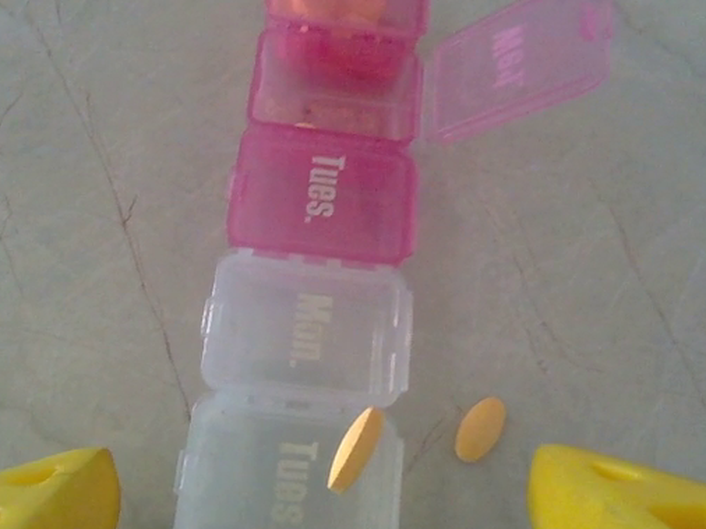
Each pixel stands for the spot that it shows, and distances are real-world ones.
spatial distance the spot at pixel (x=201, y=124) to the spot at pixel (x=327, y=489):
9.5 cm.
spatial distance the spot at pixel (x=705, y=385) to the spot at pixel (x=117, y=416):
14.2 cm.
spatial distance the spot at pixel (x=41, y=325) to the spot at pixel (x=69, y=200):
3.2 cm.
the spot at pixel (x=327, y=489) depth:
10.0 cm.
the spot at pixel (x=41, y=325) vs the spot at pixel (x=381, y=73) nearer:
The spot at pixel (x=41, y=325).
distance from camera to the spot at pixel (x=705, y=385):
14.2 cm.
